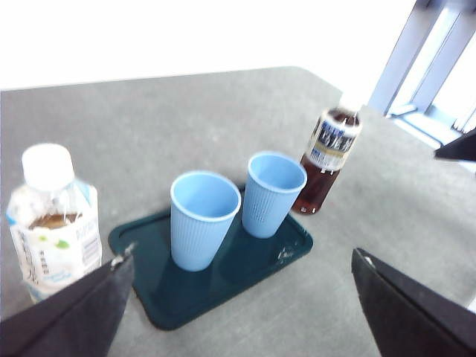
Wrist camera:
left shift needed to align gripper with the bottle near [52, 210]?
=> Yes
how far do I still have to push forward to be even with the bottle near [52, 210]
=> Approximately 4.3 inches
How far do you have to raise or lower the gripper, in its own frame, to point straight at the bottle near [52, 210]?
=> 1.3 inches down
